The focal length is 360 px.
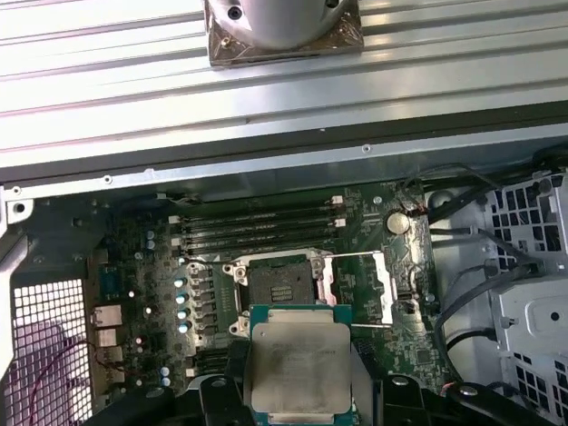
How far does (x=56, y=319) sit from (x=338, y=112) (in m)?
0.307

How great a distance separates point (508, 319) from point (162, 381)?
0.924ft

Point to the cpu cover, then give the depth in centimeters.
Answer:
[359,286], 32.9 centimeters

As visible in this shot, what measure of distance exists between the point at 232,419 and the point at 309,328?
69 mm

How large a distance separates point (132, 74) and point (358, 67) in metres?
0.237

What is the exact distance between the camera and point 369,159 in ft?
0.643

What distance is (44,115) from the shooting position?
0.370 metres

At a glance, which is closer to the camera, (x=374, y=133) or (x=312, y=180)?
(x=374, y=133)

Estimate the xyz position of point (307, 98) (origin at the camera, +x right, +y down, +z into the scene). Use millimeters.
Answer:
(24, -117, 371)

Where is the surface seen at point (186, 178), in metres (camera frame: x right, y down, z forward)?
(-0.051, -0.018, 0.189)

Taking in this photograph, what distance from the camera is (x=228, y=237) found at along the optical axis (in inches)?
13.12

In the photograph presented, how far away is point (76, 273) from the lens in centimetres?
28.8

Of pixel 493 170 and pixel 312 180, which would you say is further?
pixel 493 170

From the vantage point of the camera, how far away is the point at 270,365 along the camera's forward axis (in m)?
0.155

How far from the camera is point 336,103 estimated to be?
370mm

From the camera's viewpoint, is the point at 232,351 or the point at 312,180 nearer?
the point at 232,351

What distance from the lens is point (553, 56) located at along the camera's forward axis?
36.3 cm

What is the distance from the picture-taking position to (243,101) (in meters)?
0.372
